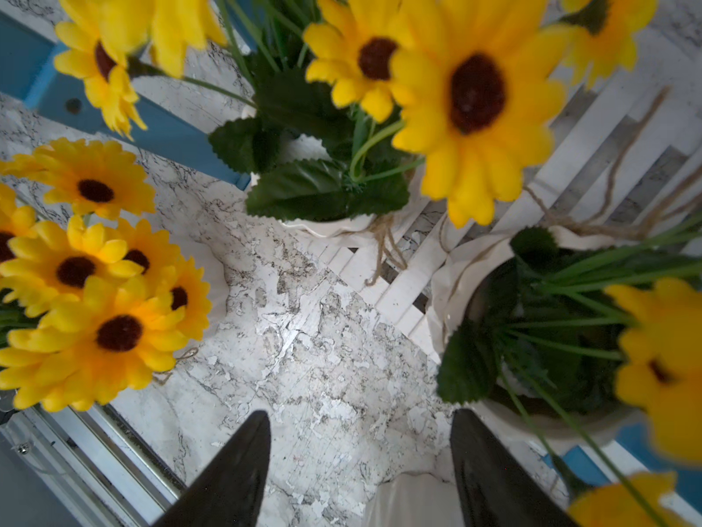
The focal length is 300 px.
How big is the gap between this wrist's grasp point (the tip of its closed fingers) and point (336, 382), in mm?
144

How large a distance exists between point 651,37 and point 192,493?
325mm

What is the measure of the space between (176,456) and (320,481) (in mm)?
131

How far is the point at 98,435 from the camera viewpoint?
0.889ft

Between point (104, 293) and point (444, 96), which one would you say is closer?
point (444, 96)

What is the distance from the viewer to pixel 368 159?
0.418ft

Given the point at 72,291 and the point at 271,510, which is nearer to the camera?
the point at 72,291

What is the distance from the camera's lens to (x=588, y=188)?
0.186 metres

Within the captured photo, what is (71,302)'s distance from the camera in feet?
0.279

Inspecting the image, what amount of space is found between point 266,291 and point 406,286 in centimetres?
11.4

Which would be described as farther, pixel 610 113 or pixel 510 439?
pixel 510 439

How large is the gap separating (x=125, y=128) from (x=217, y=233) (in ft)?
0.540

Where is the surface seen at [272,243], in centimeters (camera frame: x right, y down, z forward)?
(-6.4, -1.5, 24.0)

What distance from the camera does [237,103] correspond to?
241mm

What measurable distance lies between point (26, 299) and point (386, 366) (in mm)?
197

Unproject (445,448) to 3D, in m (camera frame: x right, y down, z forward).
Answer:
(0.071, 0.129, 0.220)

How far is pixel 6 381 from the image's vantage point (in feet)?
0.331

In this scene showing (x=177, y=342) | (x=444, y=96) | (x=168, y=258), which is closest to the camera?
(x=444, y=96)

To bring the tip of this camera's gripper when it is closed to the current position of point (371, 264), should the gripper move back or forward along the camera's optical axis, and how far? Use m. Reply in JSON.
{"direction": "forward", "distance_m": 0.114}

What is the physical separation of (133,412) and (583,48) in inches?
14.84

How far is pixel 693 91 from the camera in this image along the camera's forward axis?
0.188 meters

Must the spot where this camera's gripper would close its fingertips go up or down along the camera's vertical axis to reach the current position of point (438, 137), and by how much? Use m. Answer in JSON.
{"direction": "up", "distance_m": 0.071}

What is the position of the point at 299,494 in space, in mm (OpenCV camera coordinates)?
(-42, 176, 241)

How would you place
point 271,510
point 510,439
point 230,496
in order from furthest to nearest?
point 271,510
point 510,439
point 230,496

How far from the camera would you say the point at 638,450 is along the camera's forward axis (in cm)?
15.3

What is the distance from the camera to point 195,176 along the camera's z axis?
0.823 feet

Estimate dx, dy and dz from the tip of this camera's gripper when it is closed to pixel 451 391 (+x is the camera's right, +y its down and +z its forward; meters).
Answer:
(0.035, -0.006, 0.013)
